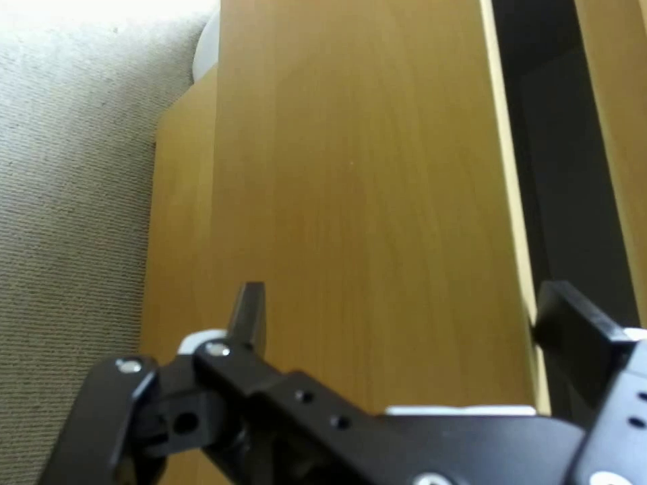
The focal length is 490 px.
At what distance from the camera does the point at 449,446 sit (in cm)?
8.7

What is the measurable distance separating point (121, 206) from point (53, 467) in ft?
2.595

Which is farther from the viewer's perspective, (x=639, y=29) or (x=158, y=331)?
(x=158, y=331)

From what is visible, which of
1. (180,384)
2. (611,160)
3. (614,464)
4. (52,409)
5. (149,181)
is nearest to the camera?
(614,464)

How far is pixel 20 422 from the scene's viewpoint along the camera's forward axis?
64.3cm

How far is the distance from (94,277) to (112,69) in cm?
37.8

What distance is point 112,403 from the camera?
0.093 metres

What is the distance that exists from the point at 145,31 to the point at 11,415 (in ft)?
2.294

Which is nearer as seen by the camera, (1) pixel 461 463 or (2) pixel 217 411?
(1) pixel 461 463

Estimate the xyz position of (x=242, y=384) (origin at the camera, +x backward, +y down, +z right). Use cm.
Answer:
(-9.8, 2.8, -1.6)

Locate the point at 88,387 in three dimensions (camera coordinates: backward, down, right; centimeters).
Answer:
(-9.8, 2.9, -4.8)

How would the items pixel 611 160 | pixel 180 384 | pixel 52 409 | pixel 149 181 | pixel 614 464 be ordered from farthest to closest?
pixel 149 181
pixel 52 409
pixel 611 160
pixel 180 384
pixel 614 464

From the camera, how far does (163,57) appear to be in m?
0.937

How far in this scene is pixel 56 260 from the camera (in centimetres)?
72.2

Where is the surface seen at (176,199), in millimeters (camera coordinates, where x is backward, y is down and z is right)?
(-711, -62, -214)

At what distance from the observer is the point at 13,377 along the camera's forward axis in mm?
650

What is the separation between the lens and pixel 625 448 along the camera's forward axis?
0.078m

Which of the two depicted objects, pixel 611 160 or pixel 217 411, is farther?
pixel 611 160

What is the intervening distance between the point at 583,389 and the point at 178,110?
2.440 ft

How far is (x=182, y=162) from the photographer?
72.3cm

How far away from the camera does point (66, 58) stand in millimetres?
809

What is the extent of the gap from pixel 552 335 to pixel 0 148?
2.616ft

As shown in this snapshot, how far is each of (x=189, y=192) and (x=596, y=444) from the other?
0.657 m
